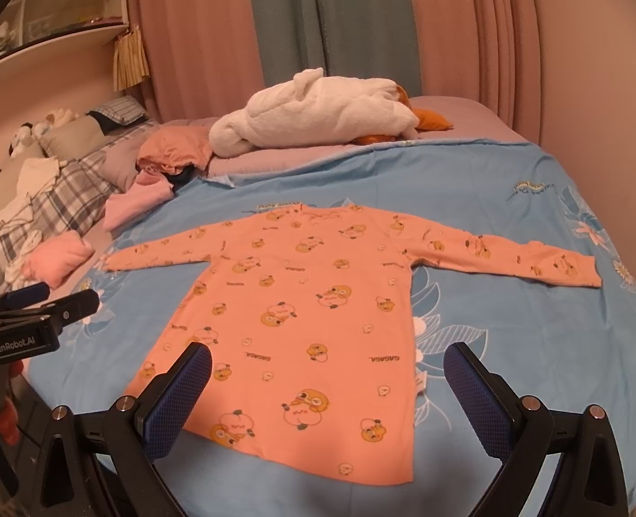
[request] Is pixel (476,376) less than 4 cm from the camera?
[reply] No.
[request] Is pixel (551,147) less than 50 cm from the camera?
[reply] No.
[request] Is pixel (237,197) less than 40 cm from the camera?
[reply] No.
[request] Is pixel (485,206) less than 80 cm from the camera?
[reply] Yes.
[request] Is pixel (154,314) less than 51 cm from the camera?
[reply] Yes.
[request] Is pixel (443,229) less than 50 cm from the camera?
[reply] Yes.
